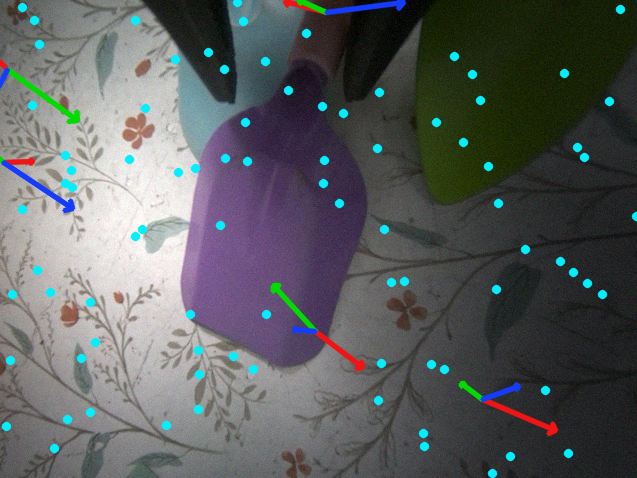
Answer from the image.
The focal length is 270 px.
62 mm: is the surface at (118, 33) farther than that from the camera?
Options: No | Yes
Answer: Yes
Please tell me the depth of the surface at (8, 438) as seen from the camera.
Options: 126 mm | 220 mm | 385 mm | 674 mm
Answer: 126 mm
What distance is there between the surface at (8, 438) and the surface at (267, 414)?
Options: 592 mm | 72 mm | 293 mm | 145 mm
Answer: 145 mm
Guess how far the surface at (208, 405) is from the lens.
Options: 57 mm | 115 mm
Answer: 115 mm
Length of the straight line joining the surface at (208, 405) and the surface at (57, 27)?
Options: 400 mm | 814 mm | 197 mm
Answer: 197 mm
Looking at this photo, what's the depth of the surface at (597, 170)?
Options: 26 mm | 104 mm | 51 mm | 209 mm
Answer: 104 mm
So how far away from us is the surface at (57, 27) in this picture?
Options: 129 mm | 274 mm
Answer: 129 mm
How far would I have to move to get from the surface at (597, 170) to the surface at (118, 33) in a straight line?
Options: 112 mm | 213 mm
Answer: 213 mm
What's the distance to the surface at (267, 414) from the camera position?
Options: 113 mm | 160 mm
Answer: 113 mm
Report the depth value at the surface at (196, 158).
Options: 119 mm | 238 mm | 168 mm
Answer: 119 mm
